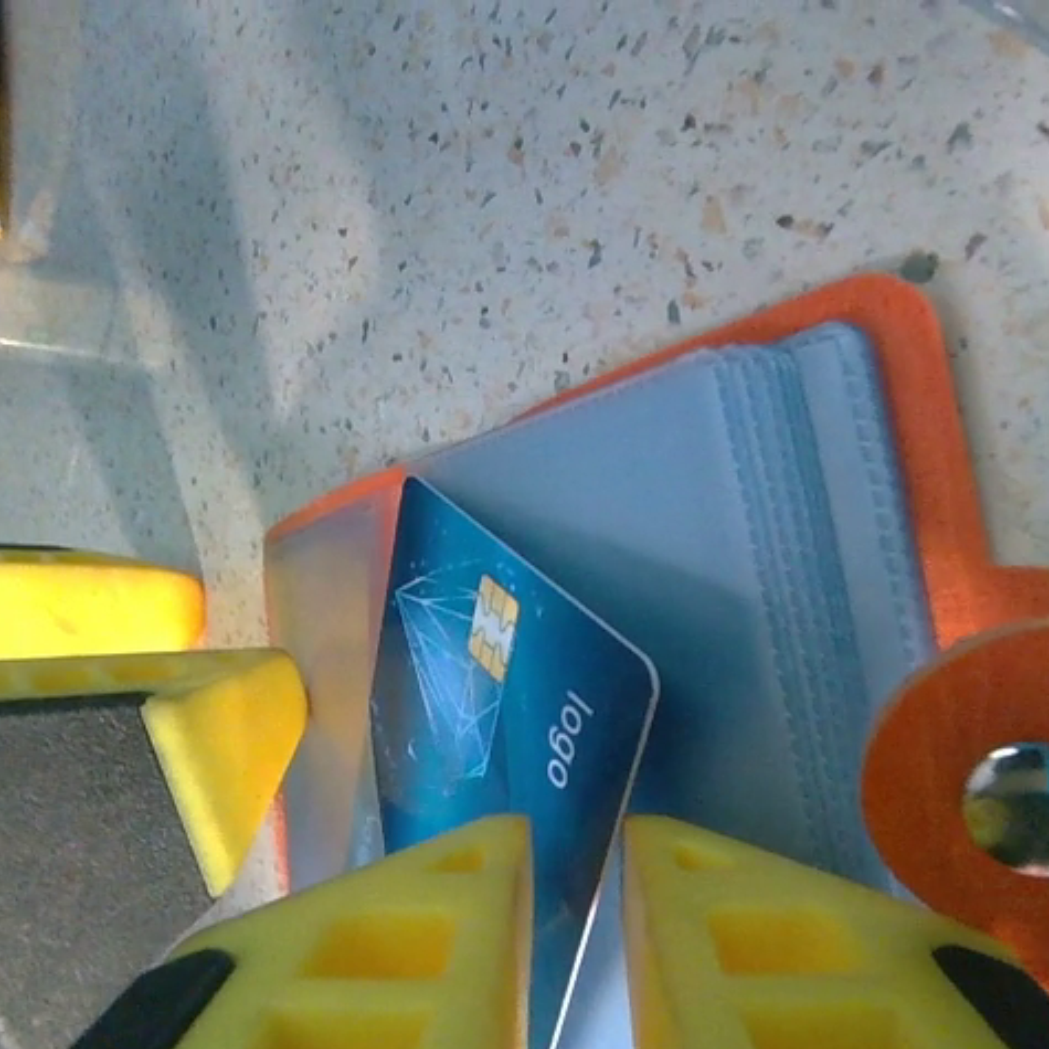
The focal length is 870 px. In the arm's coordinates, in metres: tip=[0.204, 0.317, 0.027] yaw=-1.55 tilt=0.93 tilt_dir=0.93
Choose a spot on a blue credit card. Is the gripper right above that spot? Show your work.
Blue credit card: at (509, 701)
Where the gripper would land: (586, 857)
Gap right in the image ≈ -0.014 m
Gap up in the image ≈ 0.015 m
Image right, in the arm's axes = (cos(yaw), sin(yaw)) = (cos(-1.55), sin(-1.55)) = (0.021, -1.000)
Image up, in the arm's axes = (-sin(yaw), cos(yaw)) = (1.000, 0.021)
Move = gap right * image right + gap up * image up = -0.014 * (0.021, -1.000) + 0.015 * (1.000, 0.021) = (0.015, 0.014) m
Goal = tip + move = (0.204, 0.317) + (0.015, 0.014) = (0.219, 0.331) m
Distance to move = sqrt(0.015^2 + 0.014^2) = 0.021 m
Lined up (within 0.02 m)? 0.021 >= 0.02, so no
